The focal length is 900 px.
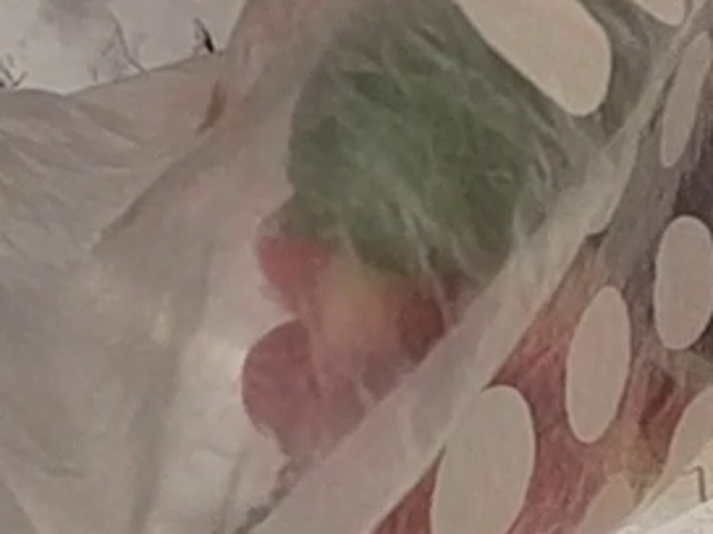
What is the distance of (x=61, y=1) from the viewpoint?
344mm

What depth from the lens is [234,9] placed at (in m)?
0.319

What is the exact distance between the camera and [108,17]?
338 mm

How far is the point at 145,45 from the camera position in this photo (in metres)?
0.333
